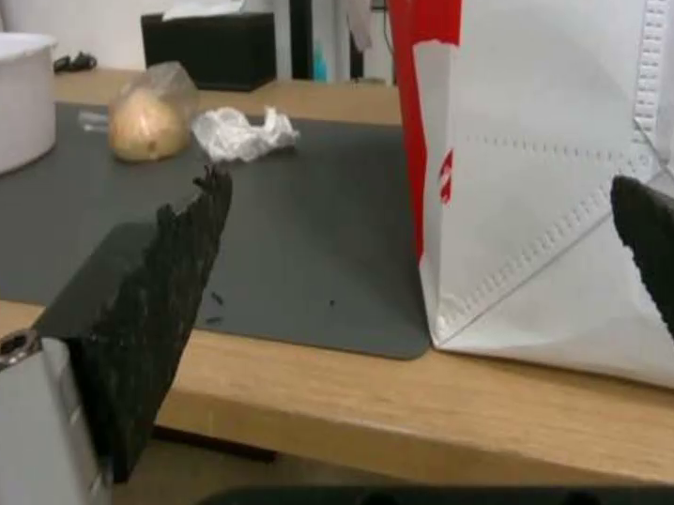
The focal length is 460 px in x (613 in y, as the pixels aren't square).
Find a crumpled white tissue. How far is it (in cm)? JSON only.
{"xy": [241, 131], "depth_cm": 49.4}
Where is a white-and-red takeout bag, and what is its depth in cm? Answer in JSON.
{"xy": [590, 85], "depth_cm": 21.3}
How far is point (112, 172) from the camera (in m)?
0.473
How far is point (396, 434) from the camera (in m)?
0.221
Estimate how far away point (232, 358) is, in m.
0.265
